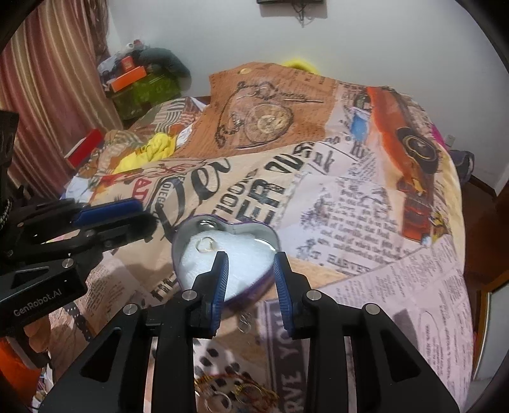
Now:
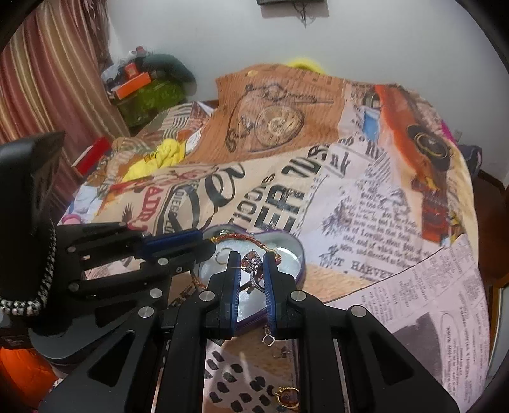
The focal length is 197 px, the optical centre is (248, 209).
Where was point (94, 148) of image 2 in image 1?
[87, 140]
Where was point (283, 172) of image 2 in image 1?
[266, 167]
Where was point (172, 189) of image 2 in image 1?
[160, 181]
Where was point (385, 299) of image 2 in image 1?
[360, 293]
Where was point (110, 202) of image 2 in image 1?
[100, 193]
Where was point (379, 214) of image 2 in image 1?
[358, 211]
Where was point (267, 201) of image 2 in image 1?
[249, 194]
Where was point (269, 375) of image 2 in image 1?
[244, 362]
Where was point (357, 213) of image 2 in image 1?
[336, 209]
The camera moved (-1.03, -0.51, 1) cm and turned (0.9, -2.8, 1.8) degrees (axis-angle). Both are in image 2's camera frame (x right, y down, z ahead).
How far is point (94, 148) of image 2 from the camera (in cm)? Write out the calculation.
In image 1: (87, 140)
Lens distortion: too large to triangulate
Estimated depth ≈ 86.4 cm
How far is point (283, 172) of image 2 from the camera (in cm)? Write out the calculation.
In image 1: (266, 167)
Lens distortion: small
Corrected for the turn = (266, 167) rotated by (-0.9, 2.8, -1.8) degrees = (274, 169)
Shift in x = 274 - 283 = -9 px, too small to triangulate
Estimated depth ≈ 25.4 cm
